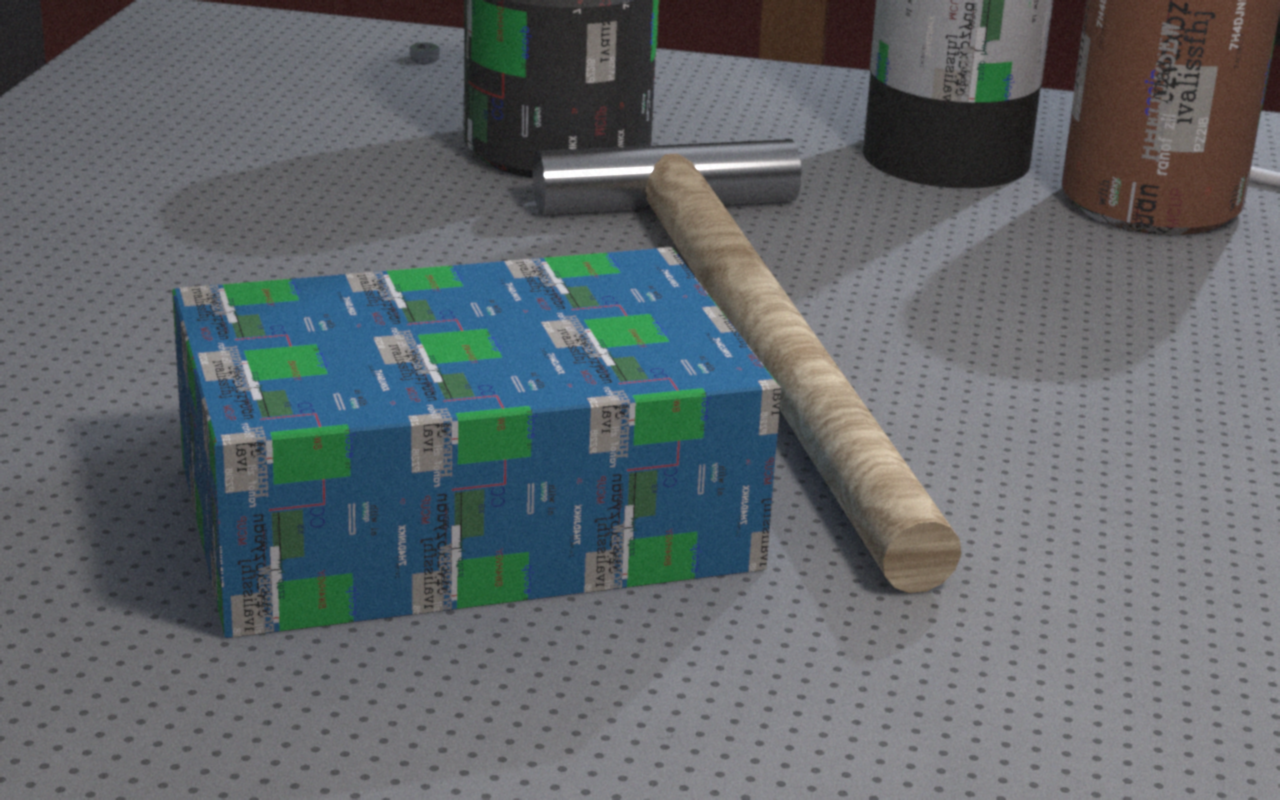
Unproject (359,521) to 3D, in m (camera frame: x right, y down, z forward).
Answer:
(-0.079, 0.034, 0.623)

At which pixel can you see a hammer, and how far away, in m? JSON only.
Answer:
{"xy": [766, 324], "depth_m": 0.776}

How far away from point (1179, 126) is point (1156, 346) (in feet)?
0.388

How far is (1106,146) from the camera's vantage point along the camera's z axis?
0.916 metres

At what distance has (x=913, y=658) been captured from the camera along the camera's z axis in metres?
0.634

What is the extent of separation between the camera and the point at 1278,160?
1013 mm

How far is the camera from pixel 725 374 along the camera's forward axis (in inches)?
25.53

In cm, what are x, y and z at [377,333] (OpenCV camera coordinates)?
(-7.9, -2.0, 66.3)

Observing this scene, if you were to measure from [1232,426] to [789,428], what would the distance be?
0.517 feet

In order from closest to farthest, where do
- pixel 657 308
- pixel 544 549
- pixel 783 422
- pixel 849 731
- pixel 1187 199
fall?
pixel 849 731
pixel 544 549
pixel 657 308
pixel 783 422
pixel 1187 199

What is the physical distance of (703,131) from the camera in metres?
1.015

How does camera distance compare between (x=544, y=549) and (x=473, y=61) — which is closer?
(x=544, y=549)

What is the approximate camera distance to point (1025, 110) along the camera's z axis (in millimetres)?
961

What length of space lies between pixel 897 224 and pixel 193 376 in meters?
0.376

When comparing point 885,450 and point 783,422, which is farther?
point 783,422

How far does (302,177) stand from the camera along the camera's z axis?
94.4 centimetres

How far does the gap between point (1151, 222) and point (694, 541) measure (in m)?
0.346

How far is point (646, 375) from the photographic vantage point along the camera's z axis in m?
0.646
